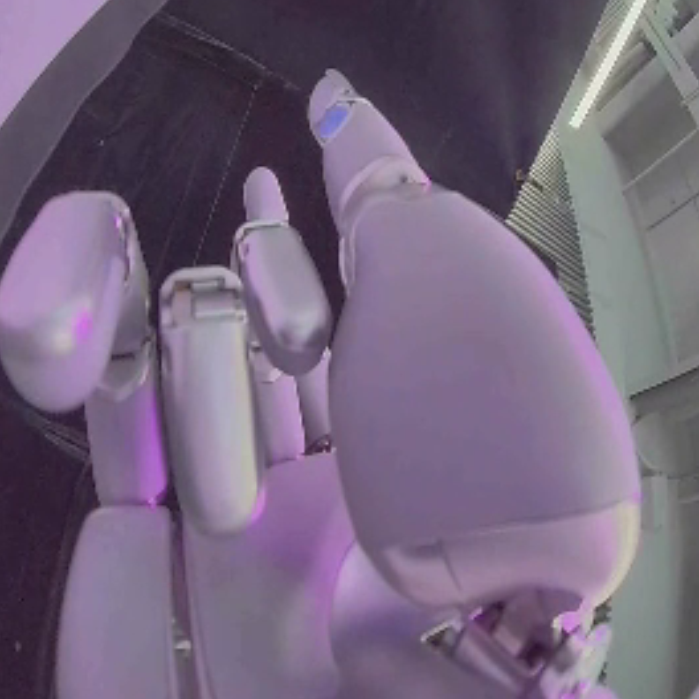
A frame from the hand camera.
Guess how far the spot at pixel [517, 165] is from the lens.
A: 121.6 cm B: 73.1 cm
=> A
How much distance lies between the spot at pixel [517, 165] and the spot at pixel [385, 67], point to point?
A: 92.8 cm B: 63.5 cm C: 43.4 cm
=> B
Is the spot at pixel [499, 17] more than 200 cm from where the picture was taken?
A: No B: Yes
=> A
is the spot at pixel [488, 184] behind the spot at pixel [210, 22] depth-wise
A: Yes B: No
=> A
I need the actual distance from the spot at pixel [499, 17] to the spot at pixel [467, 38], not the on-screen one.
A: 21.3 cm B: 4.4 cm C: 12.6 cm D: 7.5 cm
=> C
